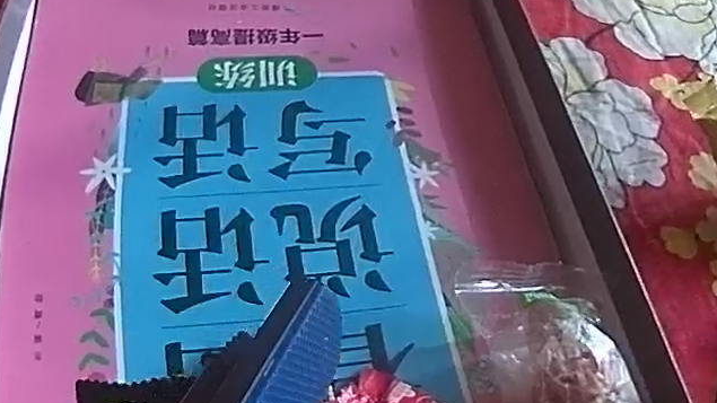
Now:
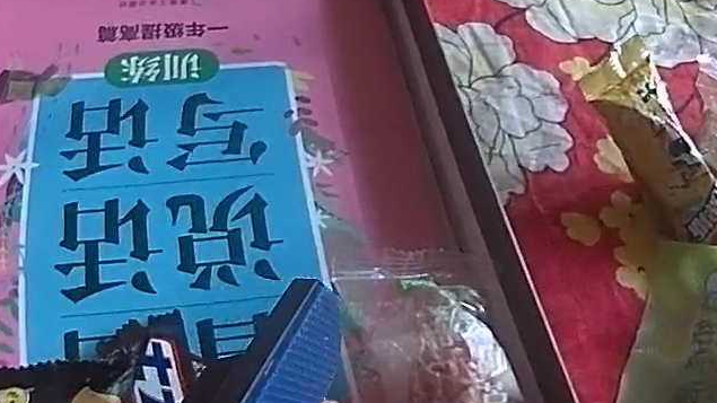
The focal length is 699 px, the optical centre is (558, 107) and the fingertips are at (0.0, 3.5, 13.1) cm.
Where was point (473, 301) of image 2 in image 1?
[592, 314]
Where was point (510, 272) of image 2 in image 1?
[623, 285]
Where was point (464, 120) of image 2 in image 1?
[573, 135]
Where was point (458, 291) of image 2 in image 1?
[578, 304]
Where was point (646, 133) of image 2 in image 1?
out of view
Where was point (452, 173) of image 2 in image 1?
[557, 186]
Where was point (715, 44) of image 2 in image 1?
out of view
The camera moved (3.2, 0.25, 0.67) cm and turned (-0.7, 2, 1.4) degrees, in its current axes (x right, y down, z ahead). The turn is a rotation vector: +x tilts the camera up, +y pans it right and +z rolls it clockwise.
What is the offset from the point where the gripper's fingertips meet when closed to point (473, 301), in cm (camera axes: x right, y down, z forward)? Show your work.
Match in image 1: (592, 314)
Lens distortion: small
Corrected for the turn = (592, 314) rotated by (0.7, -2, -1.4) degrees = (572, 304)
Shift in x = 572 − 473 = 99 px
Pixels from centre = 572 − 558 = 14 px
Depth = (focal length × move right − pixels from centre × move ahead) / shift = (699 × 3.2 − 14 × 0.67) / 99 = (2236.8 − 9.38) / 99 = 2227.42 / 99 = 22.5 cm
Right of the camera ≈ -2.8 cm
Down from the camera ≈ 6.5 cm
From the fingertips = (right, down, depth) − fingertips = (-2.8, 6.5, 22.5) − (0.0, 3.5, 13.1) = (-2.8, 3.0, 9.4) cm
Would closing now pinch that exact spot? no
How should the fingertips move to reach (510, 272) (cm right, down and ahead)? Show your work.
Match in image 1: (623, 285)
Lens distortion: small
Corrected for the turn = (623, 285) rotated by (0.7, -2, -1.4) degrees = (602, 274)
Shift in x = 602 − 510 = 92 px
Pixels from centre = 602 − 558 = 44 px
Depth = (focal length × move right − pixels from centre × move ahead) / shift = (699 × 3.2 − 44 × 0.67) / 92 = (2236.8 − 29.48) / 92 = 2207.32 / 92 = 24.0 cm
Right of the camera = (x − centre x) × depth / focal length = (510 − 558) × 24.0 / 699 = -1.6 cm
Down from the camera = (y − centre y) × depth / focal length = (272 − 107) × 24.0 / 699 = 5.7 cm
From the fingertips = (right, down, depth) − fingertips = (-1.6, 5.7, 24.0) − (0.0, 3.5, 13.1) = (-1.6, 2.2, 10.9) cm
Would closing now pinch that exact spot? no
